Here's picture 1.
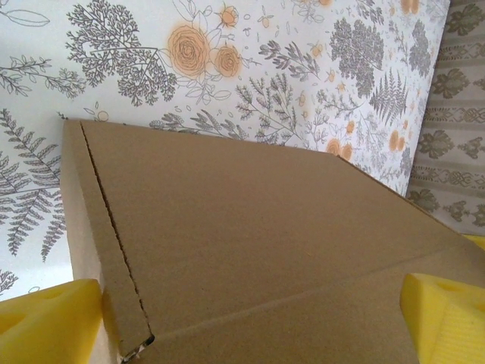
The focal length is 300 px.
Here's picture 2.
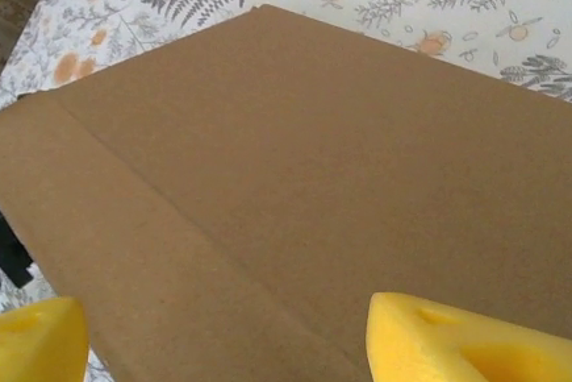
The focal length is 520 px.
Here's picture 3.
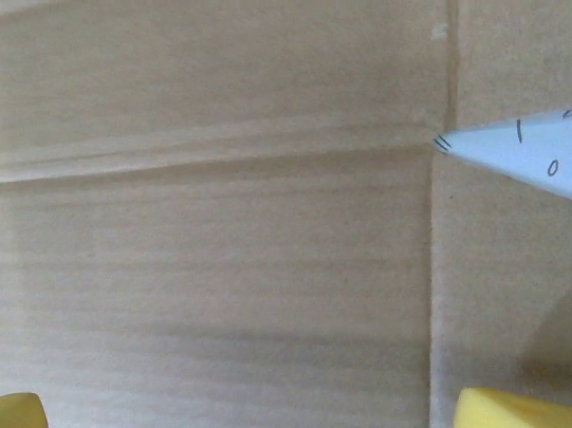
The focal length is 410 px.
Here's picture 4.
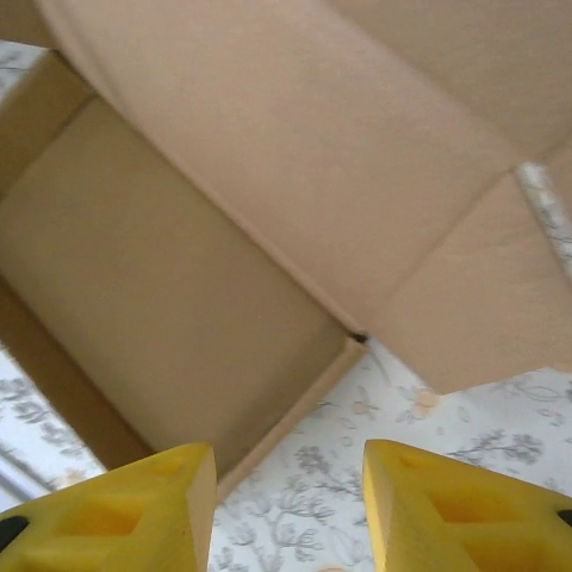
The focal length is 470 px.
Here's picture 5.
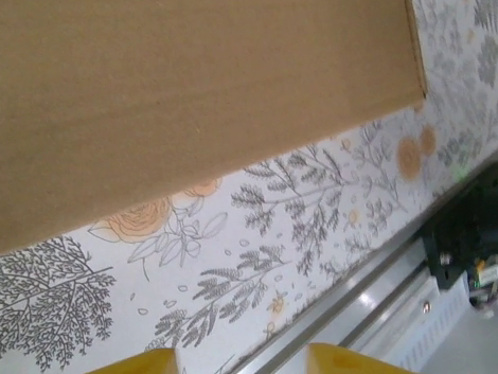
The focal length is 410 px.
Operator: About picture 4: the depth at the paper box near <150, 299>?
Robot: Its depth is about 32.8 cm.
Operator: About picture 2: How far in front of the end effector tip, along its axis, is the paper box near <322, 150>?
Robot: Roughly 10.9 cm.
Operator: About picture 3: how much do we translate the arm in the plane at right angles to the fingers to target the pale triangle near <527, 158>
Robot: About 6.3 cm to the right and 5.2 cm up.
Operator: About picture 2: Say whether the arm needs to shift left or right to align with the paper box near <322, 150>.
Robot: The answer is right.
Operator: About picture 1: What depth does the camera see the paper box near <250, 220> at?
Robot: It's roughly 15.0 cm from the lens.
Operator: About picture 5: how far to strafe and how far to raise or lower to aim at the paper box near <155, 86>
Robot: Move 3.1 cm to the left and 4.8 cm up to align with the paper box near <155, 86>.
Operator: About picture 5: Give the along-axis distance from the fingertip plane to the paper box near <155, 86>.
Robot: Approx. 8.9 cm.
